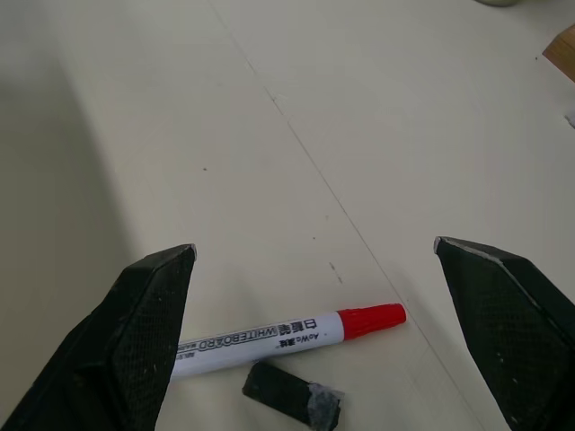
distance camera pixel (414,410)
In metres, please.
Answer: The depth is 0.161m.
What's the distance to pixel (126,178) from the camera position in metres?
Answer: 0.187m.
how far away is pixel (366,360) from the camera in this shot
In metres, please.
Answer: The depth is 0.168m.
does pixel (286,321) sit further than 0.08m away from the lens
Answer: Yes.
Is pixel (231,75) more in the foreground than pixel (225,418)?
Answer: No.
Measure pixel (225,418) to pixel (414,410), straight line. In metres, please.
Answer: Straight line: 0.086m.
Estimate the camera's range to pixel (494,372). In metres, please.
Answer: 0.076m, roughly.
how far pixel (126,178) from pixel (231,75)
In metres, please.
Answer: Straight line: 0.096m.
